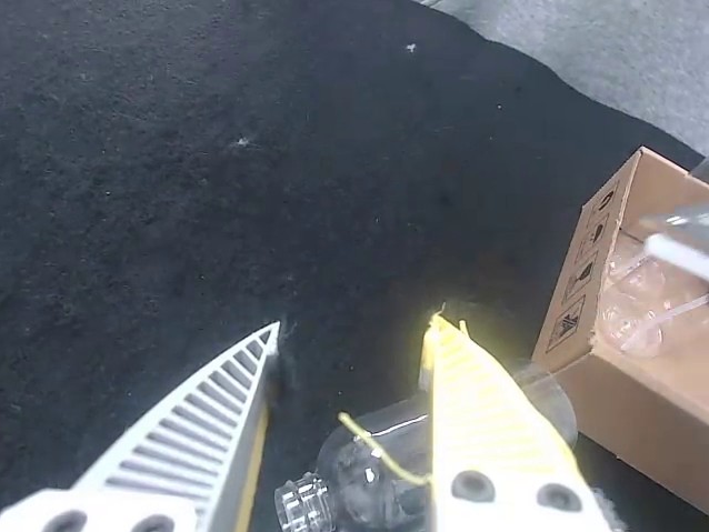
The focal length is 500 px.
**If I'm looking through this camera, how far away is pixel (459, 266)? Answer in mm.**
266

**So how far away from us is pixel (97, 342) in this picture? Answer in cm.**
19.4

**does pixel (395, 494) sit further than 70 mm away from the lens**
Yes.

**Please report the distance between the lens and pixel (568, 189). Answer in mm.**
327

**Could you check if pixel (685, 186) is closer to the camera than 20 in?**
Yes.

